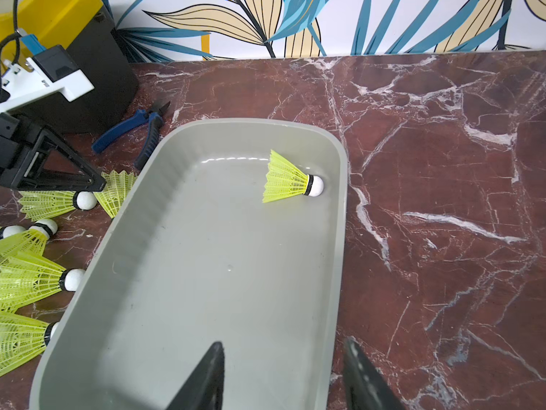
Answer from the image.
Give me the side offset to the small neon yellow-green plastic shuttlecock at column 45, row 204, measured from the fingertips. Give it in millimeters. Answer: About 340 mm left, I think.
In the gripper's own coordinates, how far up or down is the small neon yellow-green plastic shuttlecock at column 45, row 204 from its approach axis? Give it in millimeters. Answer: You'd move 55 mm down.
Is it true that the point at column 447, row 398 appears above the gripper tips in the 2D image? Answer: No.
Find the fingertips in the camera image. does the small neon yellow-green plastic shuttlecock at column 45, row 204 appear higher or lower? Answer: The small neon yellow-green plastic shuttlecock at column 45, row 204 is higher in the camera image.
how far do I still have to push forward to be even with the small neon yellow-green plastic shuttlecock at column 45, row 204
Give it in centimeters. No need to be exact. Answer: Something like 25 cm.
